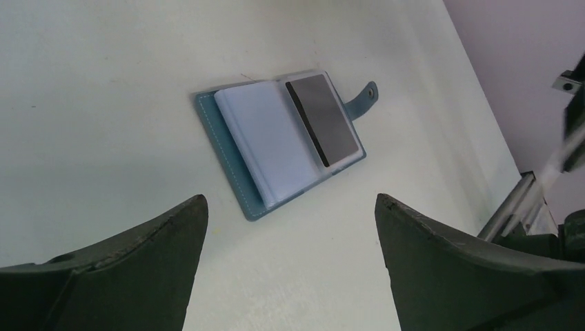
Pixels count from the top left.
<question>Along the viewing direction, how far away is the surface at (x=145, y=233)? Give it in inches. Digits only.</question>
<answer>3.7</answer>
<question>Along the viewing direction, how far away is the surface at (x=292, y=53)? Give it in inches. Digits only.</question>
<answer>12.0</answer>
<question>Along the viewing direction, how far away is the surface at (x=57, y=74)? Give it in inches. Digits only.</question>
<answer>7.0</answer>
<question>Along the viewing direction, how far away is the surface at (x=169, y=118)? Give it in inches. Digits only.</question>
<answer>8.2</answer>
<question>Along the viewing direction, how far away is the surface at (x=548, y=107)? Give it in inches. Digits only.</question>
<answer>24.0</answer>
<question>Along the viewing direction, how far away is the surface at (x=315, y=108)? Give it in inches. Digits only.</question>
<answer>11.1</answer>
